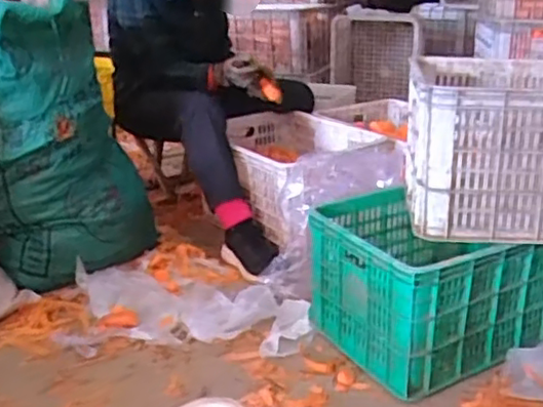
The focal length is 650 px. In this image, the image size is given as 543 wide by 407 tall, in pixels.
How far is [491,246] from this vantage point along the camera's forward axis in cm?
111.1

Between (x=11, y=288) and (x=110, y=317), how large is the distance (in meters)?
0.252

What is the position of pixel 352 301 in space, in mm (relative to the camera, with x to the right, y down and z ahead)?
(154, 185, 1234)

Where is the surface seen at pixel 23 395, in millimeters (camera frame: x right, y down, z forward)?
(-435, 338, 1233)

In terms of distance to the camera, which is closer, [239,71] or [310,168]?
[310,168]

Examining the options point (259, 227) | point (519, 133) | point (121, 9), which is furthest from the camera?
point (121, 9)

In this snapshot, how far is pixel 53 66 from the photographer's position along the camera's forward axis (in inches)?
56.15

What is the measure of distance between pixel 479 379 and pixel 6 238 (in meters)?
1.038

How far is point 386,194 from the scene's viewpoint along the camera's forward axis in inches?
54.63

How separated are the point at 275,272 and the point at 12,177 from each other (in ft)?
1.964

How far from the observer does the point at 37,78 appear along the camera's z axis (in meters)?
1.398

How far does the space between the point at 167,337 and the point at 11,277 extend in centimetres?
42.6

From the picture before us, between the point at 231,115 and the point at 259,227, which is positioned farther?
the point at 231,115

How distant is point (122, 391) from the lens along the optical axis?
3.945ft

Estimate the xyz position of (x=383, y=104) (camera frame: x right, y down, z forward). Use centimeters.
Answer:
(36.5, -32.4, 209.0)

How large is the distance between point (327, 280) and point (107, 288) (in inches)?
20.21

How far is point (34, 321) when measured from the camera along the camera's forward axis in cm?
143.9

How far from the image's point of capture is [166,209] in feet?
6.705

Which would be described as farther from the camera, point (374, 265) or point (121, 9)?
point (121, 9)

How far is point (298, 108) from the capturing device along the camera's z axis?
194.0cm

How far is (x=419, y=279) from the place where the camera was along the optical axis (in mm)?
1057

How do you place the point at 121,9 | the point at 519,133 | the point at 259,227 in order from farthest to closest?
the point at 121,9, the point at 259,227, the point at 519,133

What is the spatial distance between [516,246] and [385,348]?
0.966 ft
